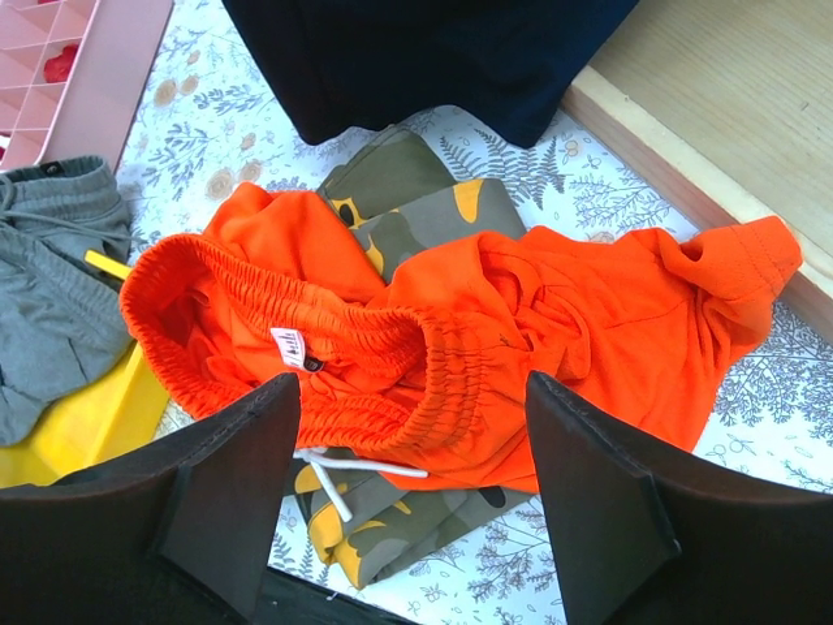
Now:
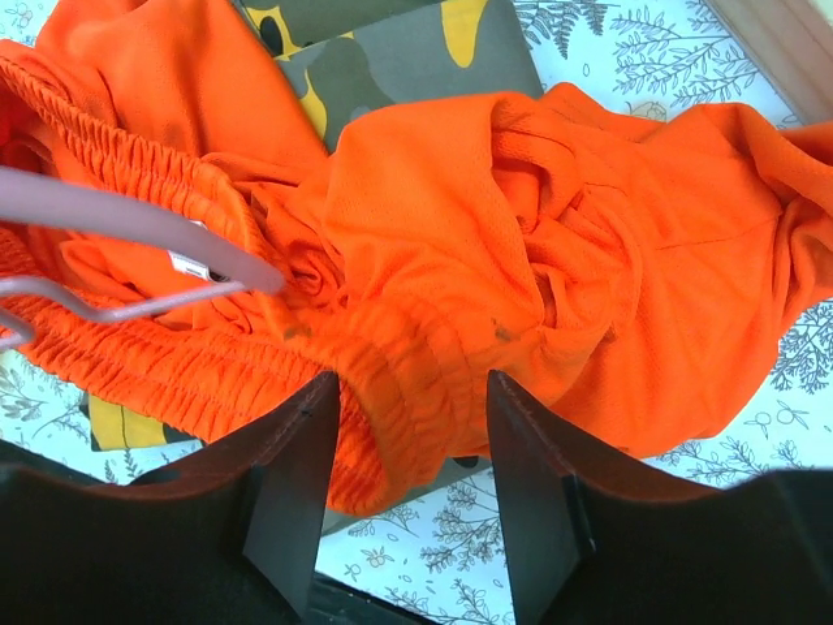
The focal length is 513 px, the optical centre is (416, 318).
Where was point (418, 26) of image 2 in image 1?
[439, 201]
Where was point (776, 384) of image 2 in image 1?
[724, 422]
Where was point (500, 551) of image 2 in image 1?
[530, 579]
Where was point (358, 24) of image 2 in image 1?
[401, 203]
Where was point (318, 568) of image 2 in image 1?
[386, 607]
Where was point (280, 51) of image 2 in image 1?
[352, 223]
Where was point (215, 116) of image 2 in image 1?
[312, 267]
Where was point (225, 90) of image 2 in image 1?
[318, 250]
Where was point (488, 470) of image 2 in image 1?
[516, 508]
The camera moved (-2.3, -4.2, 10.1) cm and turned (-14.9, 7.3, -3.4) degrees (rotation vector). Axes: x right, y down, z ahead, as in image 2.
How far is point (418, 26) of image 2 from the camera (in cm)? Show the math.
Match in image 1: (439, 201)
Lens distortion: small
With the camera's turn undone = (439, 201) rotated by (14.9, -7.3, 3.4) degrees = (384, 47)
Parallax in x = 384 - 418 = -34 px
Pixels from centre = 384 - 416 = -32 px
Depth = (focal length × move right - pixels from centre × move ahead) / parallax = (513 × (-2.3) - (-32) × 10.1) / (-34) = (-1179.9 - (-323.2)) / (-34) = -856.7 / (-34) = 25.2 cm
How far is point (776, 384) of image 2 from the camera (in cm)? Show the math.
Match in image 1: (724, 422)
Lens distortion: small
With the camera's turn undone = (724, 422) rotated by (14.9, -7.3, 3.4) degrees = (633, 300)
Parallax in x = 633 - 776 = -143 px
Pixels from centre = 633 - 416 = 217 px
Depth = (focal length × move right - pixels from centre × move ahead) / parallax = (513 × (-2.3) - 217 × 10.1) / (-143) = (-1179.9 - 2191.7) / (-143) = -3371.6 / (-143) = 23.6 cm
